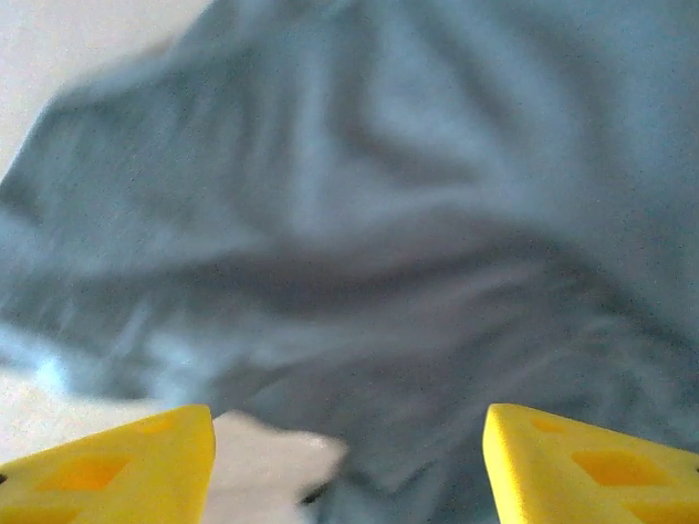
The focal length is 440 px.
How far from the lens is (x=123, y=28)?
135 millimetres

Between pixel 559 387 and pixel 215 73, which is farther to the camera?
pixel 559 387

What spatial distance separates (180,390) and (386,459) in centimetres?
11.1

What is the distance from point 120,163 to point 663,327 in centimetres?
28.6

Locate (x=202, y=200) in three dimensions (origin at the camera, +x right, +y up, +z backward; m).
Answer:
(-0.054, 0.022, -0.159)

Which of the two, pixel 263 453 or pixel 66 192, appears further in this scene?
pixel 263 453

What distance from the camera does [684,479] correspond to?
0.201ft

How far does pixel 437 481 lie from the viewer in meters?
0.237

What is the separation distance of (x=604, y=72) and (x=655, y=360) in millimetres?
172

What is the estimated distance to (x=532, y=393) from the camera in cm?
23.6

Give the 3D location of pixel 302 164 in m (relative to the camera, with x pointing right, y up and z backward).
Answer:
(-0.018, 0.037, -0.164)

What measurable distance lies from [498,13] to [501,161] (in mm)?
56

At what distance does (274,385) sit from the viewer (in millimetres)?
192

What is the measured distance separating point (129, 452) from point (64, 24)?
0.429 feet

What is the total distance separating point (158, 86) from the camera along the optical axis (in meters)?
0.143

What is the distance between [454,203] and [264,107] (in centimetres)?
8.7

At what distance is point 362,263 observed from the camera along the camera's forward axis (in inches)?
7.24

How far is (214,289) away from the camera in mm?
170

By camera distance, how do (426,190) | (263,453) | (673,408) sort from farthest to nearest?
(673,408) → (263,453) → (426,190)

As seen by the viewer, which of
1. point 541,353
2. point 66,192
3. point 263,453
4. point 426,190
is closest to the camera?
point 66,192

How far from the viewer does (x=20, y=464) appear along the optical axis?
0.066 meters

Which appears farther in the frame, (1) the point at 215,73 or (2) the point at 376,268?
(2) the point at 376,268

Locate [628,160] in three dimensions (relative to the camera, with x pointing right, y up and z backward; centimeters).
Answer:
(13.1, 4.7, -20.3)
